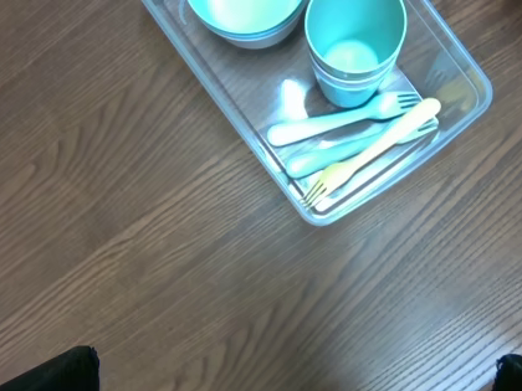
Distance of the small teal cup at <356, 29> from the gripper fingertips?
33.9cm
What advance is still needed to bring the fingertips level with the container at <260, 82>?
38.0cm
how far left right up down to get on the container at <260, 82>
4.1cm to the left, then 1.9cm up
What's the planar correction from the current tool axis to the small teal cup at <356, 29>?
5.1cm to the right, then 7.1cm up
